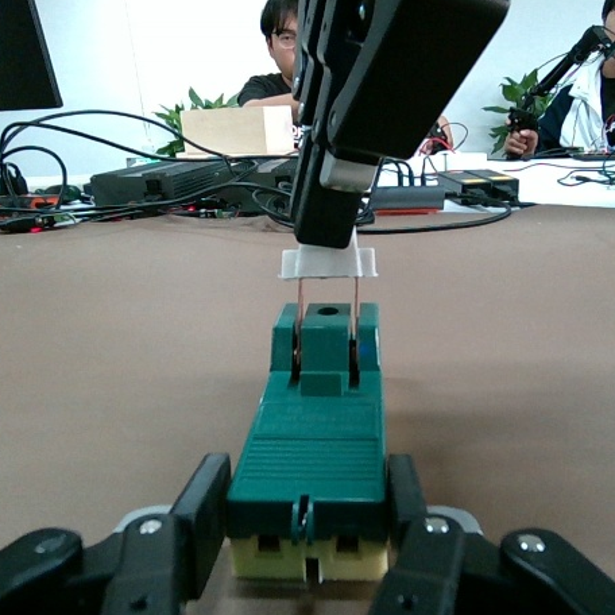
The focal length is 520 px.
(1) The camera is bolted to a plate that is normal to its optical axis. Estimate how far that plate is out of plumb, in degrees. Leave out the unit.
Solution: 21
